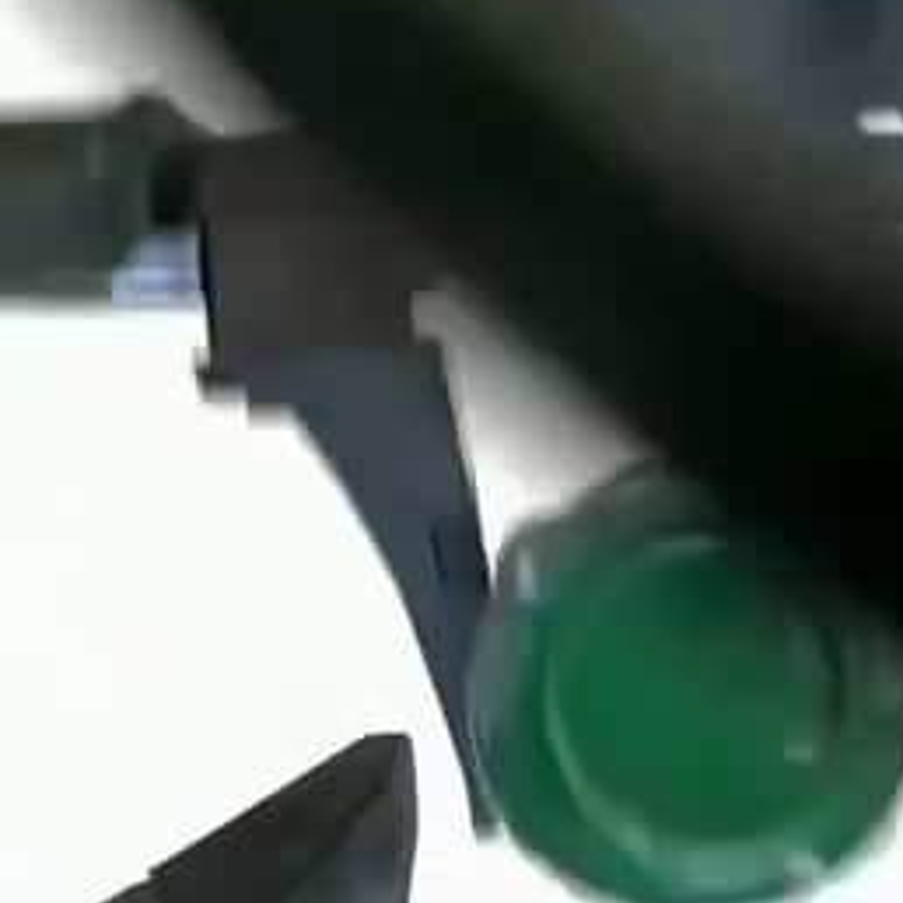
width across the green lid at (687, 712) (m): 0.045
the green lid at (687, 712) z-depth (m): 0.112
